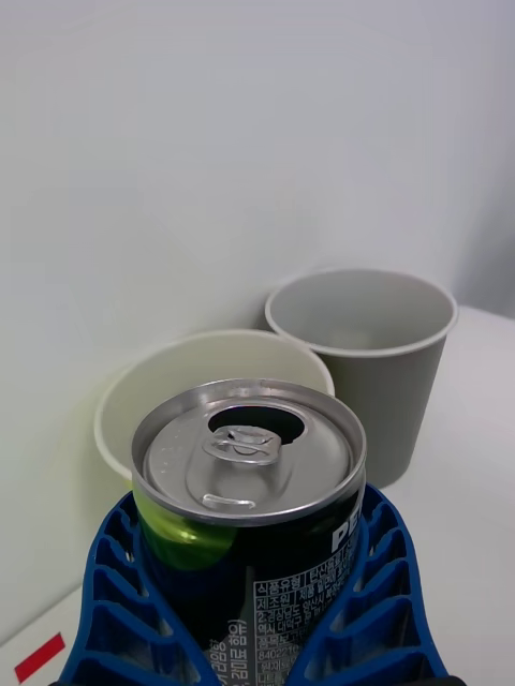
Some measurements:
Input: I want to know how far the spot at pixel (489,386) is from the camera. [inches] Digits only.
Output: 27.2
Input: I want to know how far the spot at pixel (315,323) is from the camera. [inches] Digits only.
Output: 21.8
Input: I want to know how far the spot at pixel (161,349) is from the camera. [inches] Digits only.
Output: 17.4
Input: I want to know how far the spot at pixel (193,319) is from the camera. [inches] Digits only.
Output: 18.0
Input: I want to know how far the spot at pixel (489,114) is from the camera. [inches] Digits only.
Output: 27.0
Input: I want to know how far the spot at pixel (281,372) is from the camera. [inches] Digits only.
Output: 17.5
